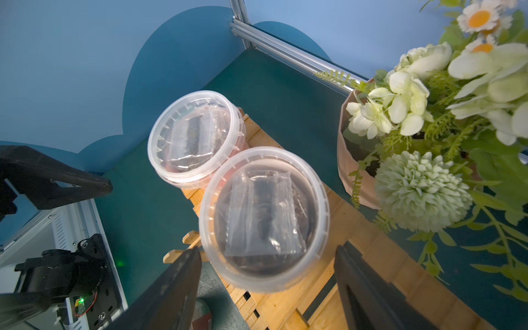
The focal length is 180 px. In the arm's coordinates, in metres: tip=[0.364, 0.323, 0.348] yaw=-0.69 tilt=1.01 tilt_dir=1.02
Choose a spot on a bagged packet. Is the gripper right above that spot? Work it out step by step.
Bagged packet: pixel (263, 214)
Where the gripper would land: (265, 260)
Gap right in the picture ≈ 0.000 m
Gap up in the picture ≈ 0.020 m
Picture right, in the arm's axes = (cos(yaw), sin(yaw)) = (cos(-0.69), sin(-0.69)) = (0.771, -0.637)
Picture up, in the arm's axes = (-sin(yaw), cos(yaw)) = (0.637, 0.771)
Move = gap right × picture right + gap up × picture up = 0.000 × (0.771, -0.637) + 0.020 × (0.637, 0.771) = (0.013, 0.015) m
New position = tip + move = (0.364, 0.323) + (0.013, 0.015) = (0.377, 0.338) m
Distance to move = √(0.013² + 0.015²) = 0.01985 m
Lined up (within 0.02 m)? 0.01985 < 0.02, so yes
